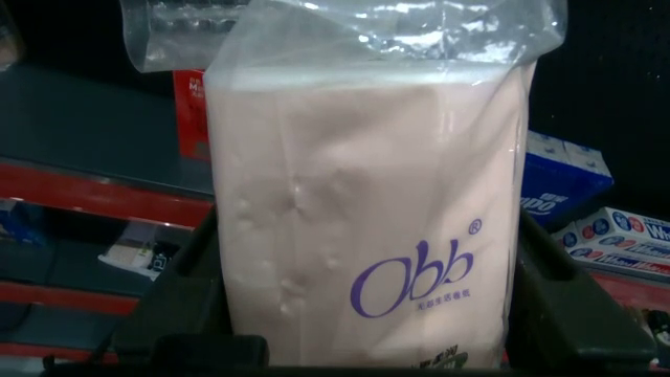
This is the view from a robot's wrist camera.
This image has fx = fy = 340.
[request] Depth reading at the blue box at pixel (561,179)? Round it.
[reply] About 37 centimetres from the camera.
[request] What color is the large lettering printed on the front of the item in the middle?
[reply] Purple
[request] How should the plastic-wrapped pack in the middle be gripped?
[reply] Hold it gently but firmly by its sides, so the soft contents aren't crushed and the thin plastic doesn't tear.
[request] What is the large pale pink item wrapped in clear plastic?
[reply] A pack of tissue paper
